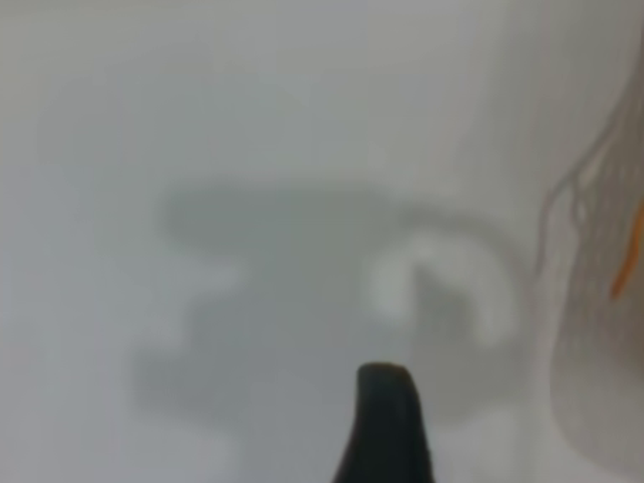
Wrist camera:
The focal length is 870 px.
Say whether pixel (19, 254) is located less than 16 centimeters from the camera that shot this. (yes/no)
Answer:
No
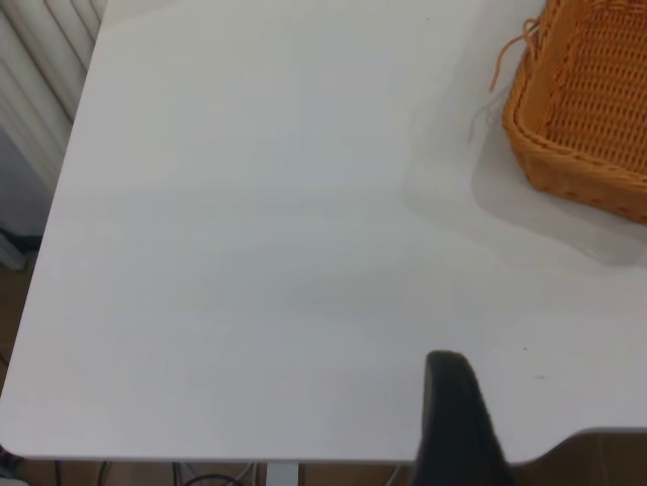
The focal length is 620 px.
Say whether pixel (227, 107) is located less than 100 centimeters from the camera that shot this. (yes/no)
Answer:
Yes
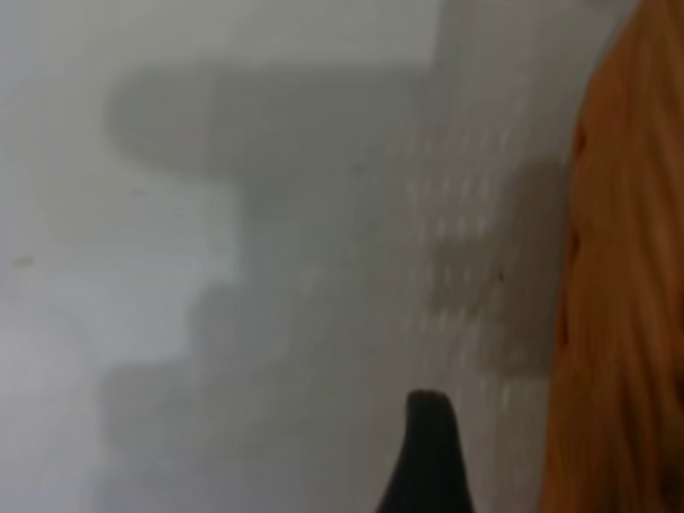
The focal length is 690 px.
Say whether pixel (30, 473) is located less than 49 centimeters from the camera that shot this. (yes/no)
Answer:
Yes
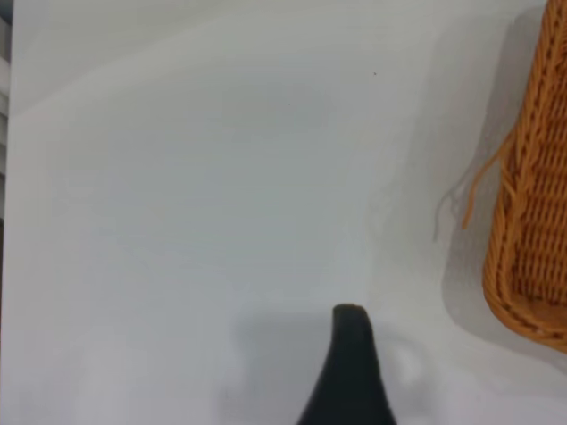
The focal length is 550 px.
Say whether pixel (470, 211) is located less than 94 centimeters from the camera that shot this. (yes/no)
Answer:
Yes
